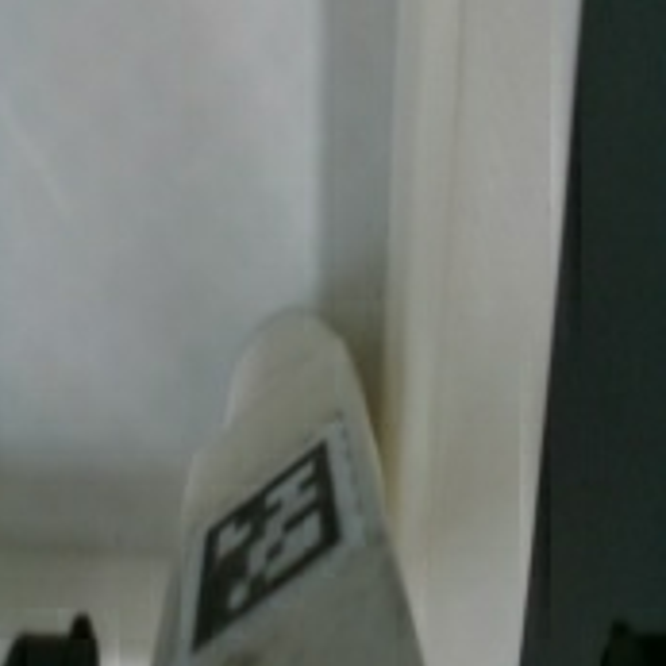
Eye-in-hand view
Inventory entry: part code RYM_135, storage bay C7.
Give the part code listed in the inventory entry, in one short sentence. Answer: The part code is RYM_135.
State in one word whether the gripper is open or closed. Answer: Open
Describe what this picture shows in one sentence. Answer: A pale, rounded object bearing a black-and-white square marker sits beside the raised edge of a light-coloured tray-like surface, with a dark area on the right.
distance the point near (x=290, y=548) and the surface at (x=48, y=90)
Report lengths in cm. Just the number. Answer: 8.4
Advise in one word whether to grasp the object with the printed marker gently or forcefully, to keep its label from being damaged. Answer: Gently
Is the point near (x=290, y=548) or is the surface at (x=594, y=506) the farther one from the camera? Answer: surface at (x=594, y=506)
